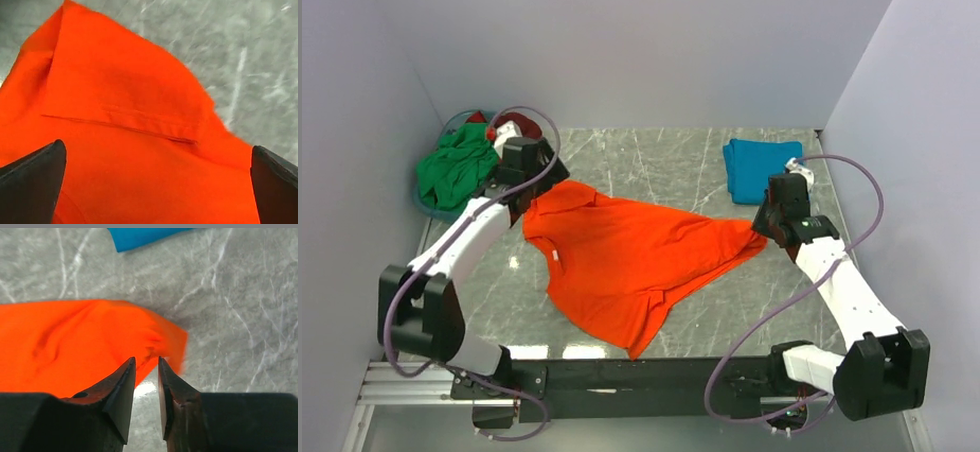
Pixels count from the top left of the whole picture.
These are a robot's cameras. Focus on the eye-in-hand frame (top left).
What's the camera's distance to point [67, 158] (cm)? Round it.
About 30 cm

Tell me the distance from the viewpoint to point [268, 90]. [cm] Round it.
About 39 cm

Can you tell how far point [220, 140] is from the camera (cm)? Round it.
About 35 cm

Where along the depth axis is point [104, 203], counting from the camera (cm)? Round it.
About 30 cm

Where along the depth axis is point [154, 78], counting from the camera (cm)? Round it.
About 32 cm

